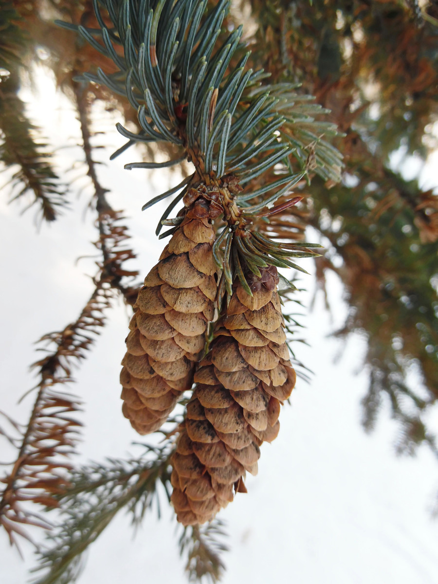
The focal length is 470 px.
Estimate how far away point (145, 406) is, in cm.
9.6
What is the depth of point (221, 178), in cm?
9.3
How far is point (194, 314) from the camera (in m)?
0.090
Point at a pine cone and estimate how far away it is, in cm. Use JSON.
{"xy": [232, 402], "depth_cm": 9.0}
